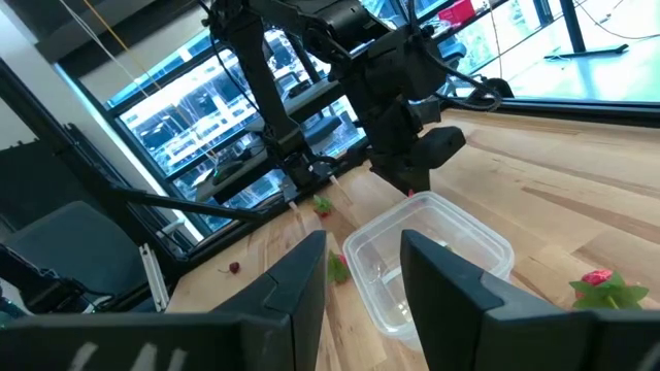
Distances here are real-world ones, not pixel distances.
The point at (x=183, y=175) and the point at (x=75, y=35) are 5.1 ft apart.
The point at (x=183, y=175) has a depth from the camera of 11.7 ft.
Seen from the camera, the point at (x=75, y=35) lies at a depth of 9.8 ft.
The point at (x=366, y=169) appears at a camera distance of 2.4 ft.
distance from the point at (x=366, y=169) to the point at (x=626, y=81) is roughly 7.2 ft
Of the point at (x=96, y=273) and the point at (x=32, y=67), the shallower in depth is the point at (x=96, y=273).
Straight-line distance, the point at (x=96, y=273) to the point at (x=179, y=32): 8.1 ft.
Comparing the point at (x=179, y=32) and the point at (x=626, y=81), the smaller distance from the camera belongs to the point at (x=626, y=81).
